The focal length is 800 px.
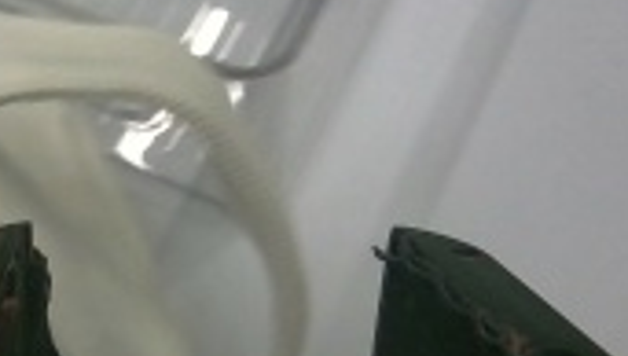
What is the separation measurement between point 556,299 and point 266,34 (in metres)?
0.12

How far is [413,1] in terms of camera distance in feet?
0.88

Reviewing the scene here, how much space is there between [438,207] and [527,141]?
3.2cm

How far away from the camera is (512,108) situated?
0.25 metres

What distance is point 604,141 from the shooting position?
9.83 inches

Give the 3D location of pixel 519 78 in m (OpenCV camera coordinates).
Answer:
(0.058, -0.028, 0.258)

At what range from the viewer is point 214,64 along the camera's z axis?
258 millimetres

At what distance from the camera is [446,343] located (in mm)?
89

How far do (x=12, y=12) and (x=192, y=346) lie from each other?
0.439 ft

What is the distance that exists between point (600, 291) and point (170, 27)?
0.15 m

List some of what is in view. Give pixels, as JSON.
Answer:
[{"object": "bag strap", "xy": [93, 60]}]

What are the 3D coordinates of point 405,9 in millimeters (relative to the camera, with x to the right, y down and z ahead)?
(26, -52, 268)

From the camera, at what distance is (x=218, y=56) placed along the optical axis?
25.9 cm

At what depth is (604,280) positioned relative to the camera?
23.1 cm

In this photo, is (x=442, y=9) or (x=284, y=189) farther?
(x=442, y=9)

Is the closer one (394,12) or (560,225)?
(560,225)

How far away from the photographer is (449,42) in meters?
0.26
